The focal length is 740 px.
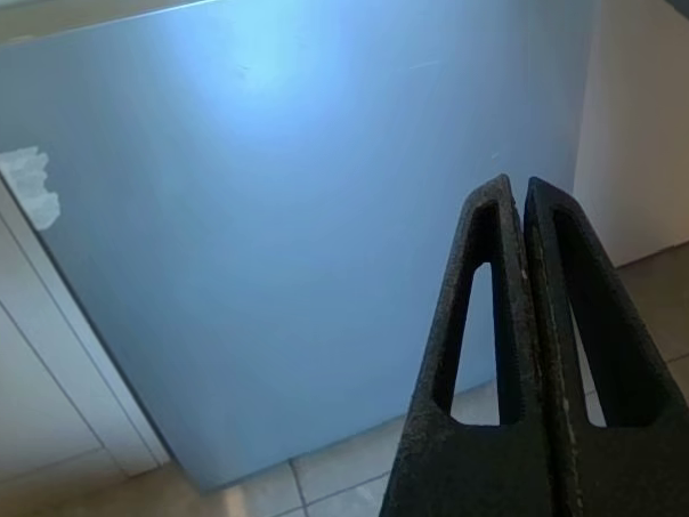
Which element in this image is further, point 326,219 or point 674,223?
point 674,223

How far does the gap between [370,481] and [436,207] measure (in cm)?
48.3

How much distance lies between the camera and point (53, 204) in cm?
75.5

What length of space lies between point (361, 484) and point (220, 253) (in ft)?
1.628

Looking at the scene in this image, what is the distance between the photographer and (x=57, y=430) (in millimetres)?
1112

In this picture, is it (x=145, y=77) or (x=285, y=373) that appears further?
(x=285, y=373)

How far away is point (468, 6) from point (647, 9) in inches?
11.81

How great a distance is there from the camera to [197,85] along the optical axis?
0.707 m

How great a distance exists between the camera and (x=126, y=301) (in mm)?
865

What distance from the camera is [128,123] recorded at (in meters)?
0.716

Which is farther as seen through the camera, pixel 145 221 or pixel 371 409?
pixel 371 409

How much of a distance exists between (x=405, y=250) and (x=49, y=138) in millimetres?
420

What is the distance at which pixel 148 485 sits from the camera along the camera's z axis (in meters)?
1.223

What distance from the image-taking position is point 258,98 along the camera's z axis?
73.4 cm

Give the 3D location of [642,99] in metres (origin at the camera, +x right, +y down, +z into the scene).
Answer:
(0.414, -0.221, 0.978)

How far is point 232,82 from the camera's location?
714 mm

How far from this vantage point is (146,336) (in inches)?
35.91

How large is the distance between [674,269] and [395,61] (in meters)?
0.849

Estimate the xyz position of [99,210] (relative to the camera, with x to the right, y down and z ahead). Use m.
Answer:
(-0.235, -0.049, 0.773)

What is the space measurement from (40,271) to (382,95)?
44.7 cm

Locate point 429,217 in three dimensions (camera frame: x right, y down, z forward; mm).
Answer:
(106, -52, 912)
